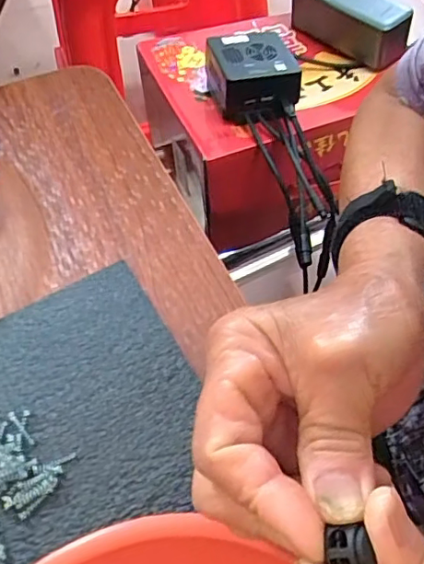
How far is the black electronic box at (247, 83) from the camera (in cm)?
54.4
